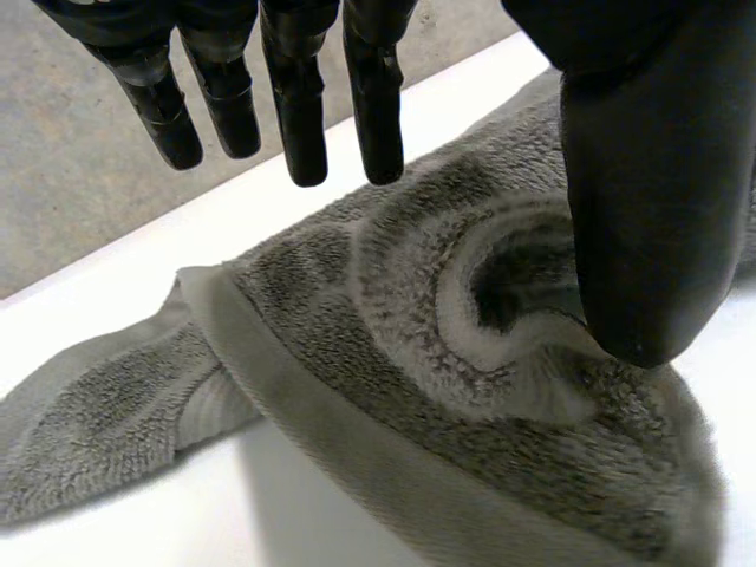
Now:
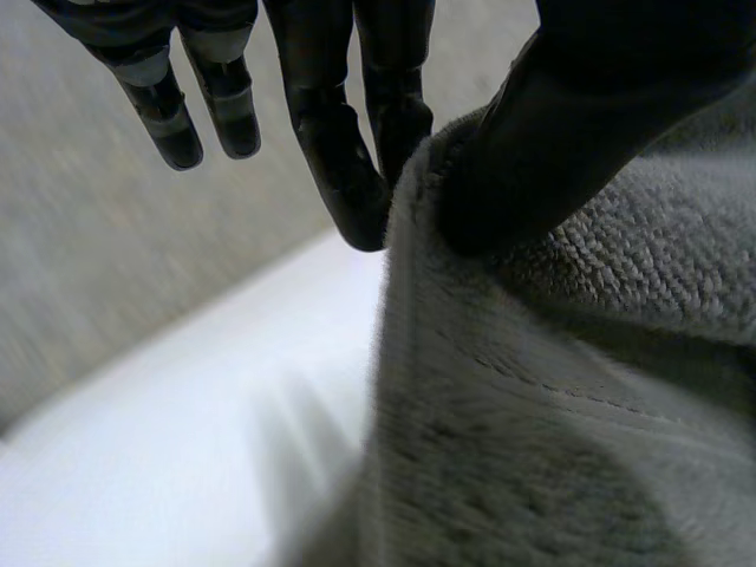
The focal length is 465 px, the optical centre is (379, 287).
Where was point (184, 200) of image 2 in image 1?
[113, 114]
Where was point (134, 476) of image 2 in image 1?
[24, 349]
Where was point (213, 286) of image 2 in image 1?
[144, 204]
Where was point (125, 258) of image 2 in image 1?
[52, 168]
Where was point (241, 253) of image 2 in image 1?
[172, 173]
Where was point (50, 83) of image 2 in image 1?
out of view
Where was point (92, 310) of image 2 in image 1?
[19, 218]
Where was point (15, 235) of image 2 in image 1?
out of view
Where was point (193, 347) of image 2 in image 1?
[113, 255]
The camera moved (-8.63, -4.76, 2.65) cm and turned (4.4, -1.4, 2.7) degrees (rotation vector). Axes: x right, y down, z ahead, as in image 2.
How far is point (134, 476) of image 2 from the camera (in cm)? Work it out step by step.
Same point in image 1: (24, 349)
Lens distortion: small
Corrected for the turn = (24, 349) rotated by (-4.4, 1.4, -2.7) degrees = (41, 401)
Shift in x = 41 − 134 = -93 px
Pixels from centre = 41 − 379 = -338 px
Depth = (focal length × move right − pixels from centre × move ahead) ÷ shift = (465 × (-8.63) − (-338) × 2.65) ÷ (-93) = (-4012.95 − (-895.7)) ÷ (-93) = -3117.25 ÷ (-93) = 33.5 cm
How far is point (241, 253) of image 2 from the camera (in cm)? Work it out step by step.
Same point in image 1: (172, 173)
Lens distortion: small
Corrected for the turn = (172, 173) rotated by (-4.4, 1.4, -2.7) degrees = (184, 220)
Shift in x = 184 − 241 = -57 px
Pixels from centre = 184 − 379 = -195 px
Depth = (focal length × move right − pixels from centre × move ahead) ÷ shift = (465 × (-8.63) − (-195) × 2.65) ÷ (-57) = (-4012.95 − (-516.75)) ÷ (-57) = -3496.2 ÷ (-57) = 61.3 cm
